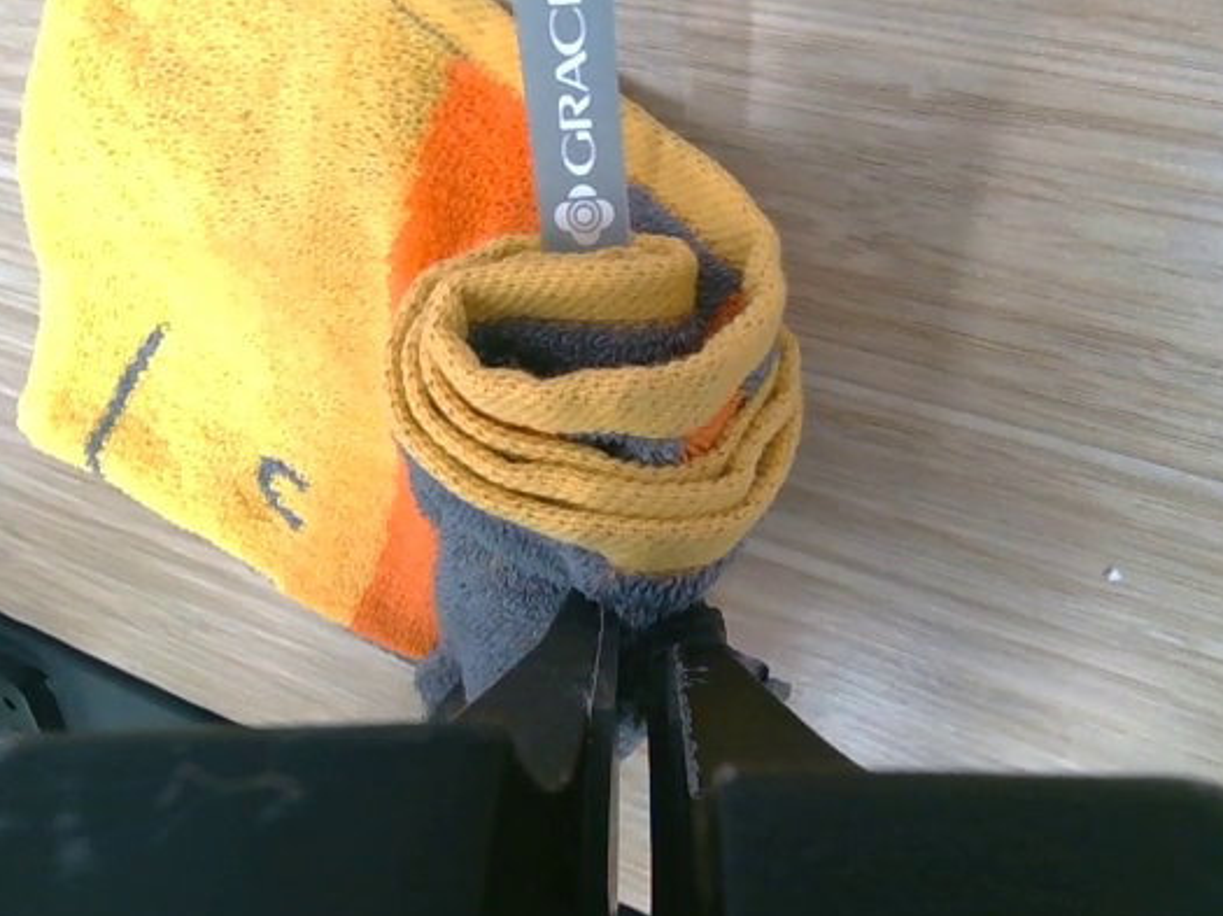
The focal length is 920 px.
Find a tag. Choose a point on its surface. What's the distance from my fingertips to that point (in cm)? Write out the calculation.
Where the fingertips would meet: at (638, 592), depth ≈ 14.9 cm
Tag: at (588, 168), depth ≈ 10.7 cm
Ahead = object depth − fingertip depth = 10.7 − 14.9 = -4.2 cm
Right of the fingertips ≈ -0.5 cm
Down from the fingertips ≈ -5.5 cm
Total distance = √(ahead² + right² + down²) = √((-4.2)² + (-0.5)² + (-5.5)²) = 6.9 cm
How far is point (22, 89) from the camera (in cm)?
18.2
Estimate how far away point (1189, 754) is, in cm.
15.1
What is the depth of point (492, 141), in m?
0.14
